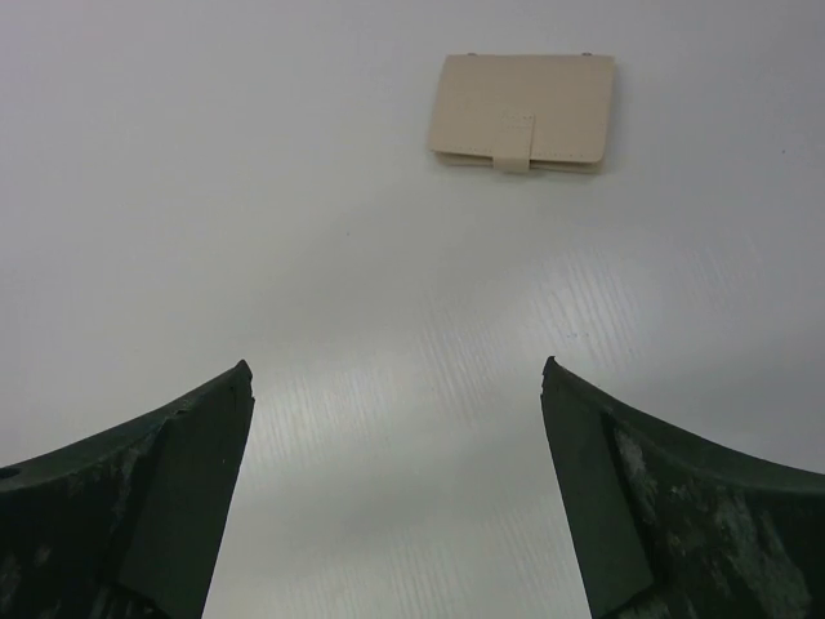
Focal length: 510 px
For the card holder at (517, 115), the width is 10 centimetres.
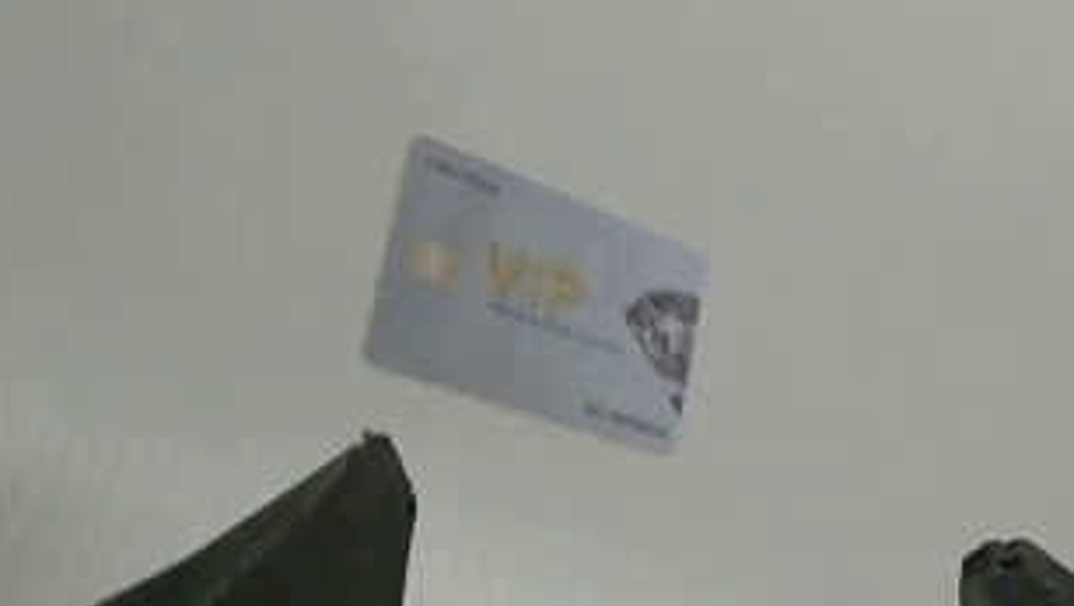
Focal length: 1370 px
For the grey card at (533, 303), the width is 5 centimetres.
